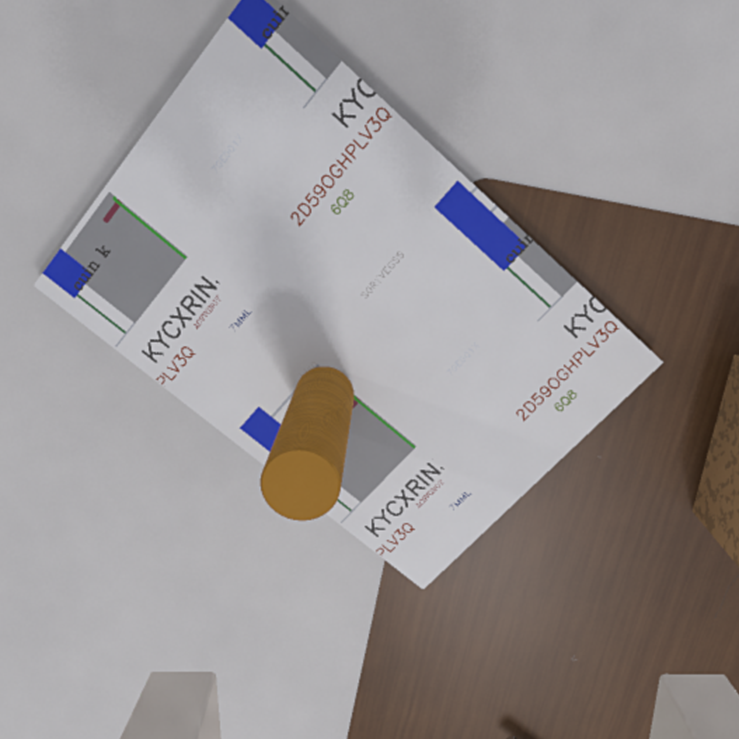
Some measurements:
From the viewpoint of this photo, the point at x=498, y=154 is 270 mm away.
The point at x=232, y=696 sits 348 mm from the camera.
The z-distance from the camera to the book @ x=347, y=275 is 275 mm.
The distance between the lens and the cylinder @ x=310, y=446 is 209 mm.
The point at x=84, y=431 has a depth from the camera of 308 mm.
